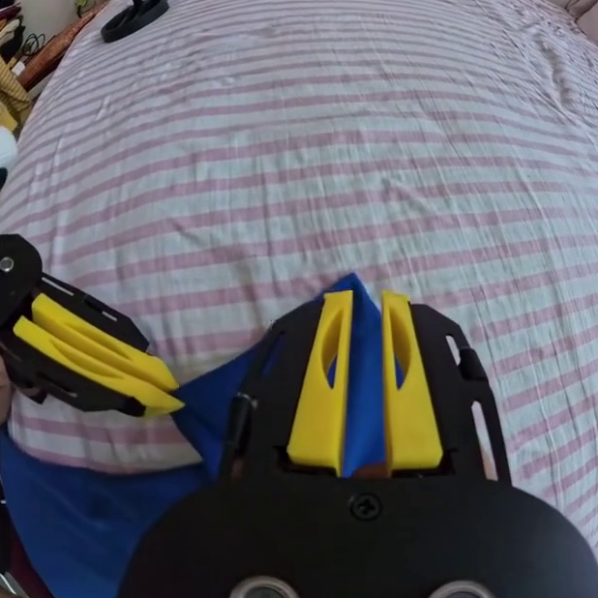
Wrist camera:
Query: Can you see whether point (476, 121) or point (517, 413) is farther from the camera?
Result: Point (476, 121)
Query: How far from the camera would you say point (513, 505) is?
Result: 1.3 in
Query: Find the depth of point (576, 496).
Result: 7.3 in
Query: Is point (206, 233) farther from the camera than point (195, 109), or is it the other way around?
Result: Point (195, 109)
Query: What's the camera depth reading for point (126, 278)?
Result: 13.0 in
